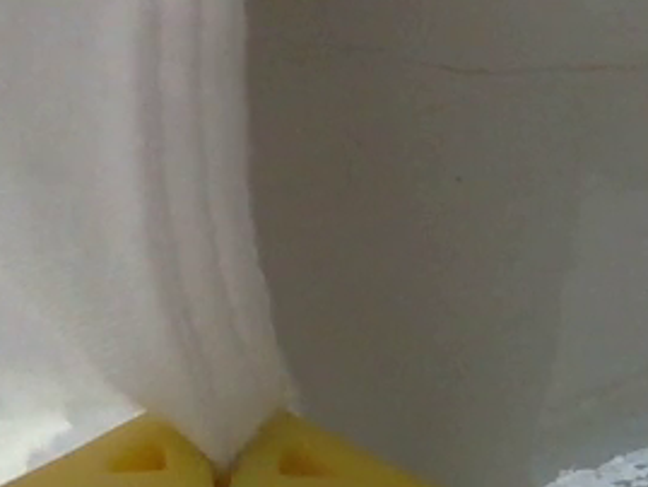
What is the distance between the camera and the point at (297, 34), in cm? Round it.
14

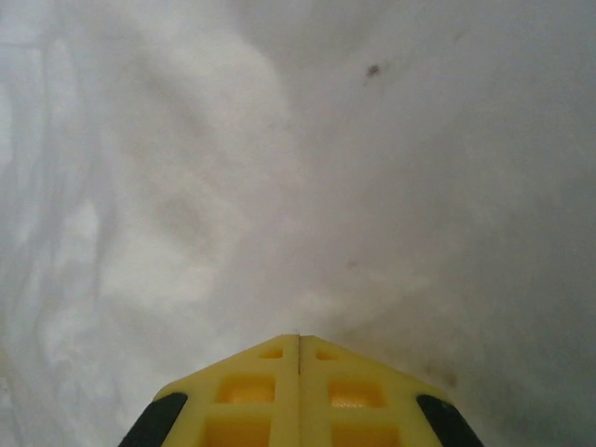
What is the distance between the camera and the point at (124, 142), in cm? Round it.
14

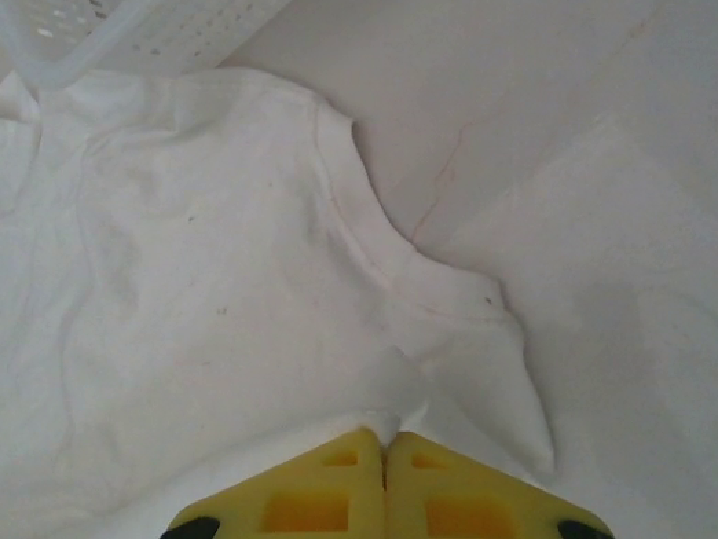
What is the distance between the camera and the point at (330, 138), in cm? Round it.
32

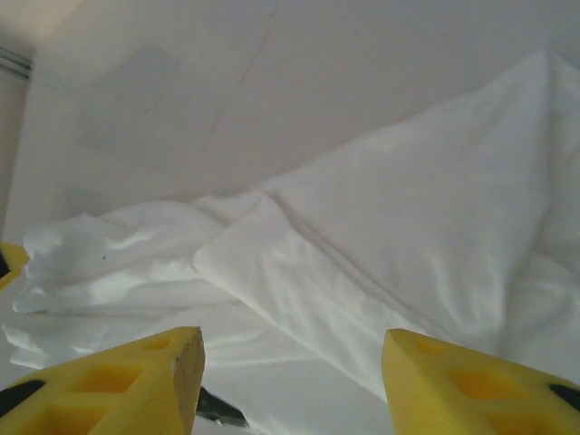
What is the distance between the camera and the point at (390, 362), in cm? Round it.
9

